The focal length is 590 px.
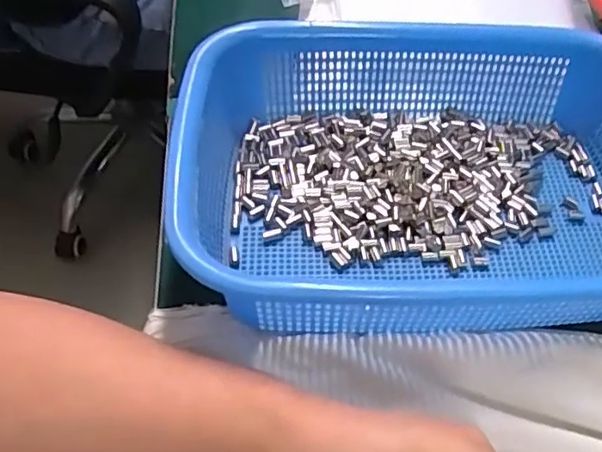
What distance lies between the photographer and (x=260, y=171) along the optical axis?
1.283 ft

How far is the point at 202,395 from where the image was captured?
0.250 metres

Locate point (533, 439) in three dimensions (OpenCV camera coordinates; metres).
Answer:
(0.117, 0.107, 0.277)

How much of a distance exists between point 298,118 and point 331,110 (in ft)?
0.079

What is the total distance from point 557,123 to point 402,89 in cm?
11.8

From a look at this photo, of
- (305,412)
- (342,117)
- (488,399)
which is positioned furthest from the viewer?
(342,117)

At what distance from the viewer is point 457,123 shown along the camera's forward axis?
41.1 cm

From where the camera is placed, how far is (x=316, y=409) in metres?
0.244

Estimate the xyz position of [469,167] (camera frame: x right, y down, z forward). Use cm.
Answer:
(11.4, -4.0, 39.0)

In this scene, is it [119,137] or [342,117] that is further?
[119,137]

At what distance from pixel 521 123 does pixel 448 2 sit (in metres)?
0.182

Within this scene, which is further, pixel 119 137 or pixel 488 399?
pixel 119 137

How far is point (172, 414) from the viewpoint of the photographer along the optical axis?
0.248 metres

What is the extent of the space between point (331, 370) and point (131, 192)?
1274 mm

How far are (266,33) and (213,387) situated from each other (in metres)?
0.232

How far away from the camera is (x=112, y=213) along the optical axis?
4.936 ft

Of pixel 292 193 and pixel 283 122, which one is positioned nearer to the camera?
pixel 292 193

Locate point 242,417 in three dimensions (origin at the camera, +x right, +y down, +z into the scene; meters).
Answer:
(-0.024, 0.079, 0.244)

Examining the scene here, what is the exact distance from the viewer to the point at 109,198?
4.893ft

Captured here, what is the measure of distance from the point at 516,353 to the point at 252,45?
24.7 cm

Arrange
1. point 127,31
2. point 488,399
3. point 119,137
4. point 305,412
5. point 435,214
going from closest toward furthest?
point 305,412 < point 488,399 < point 435,214 < point 127,31 < point 119,137

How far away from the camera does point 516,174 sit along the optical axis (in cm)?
38.9

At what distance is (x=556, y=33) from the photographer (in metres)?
0.378
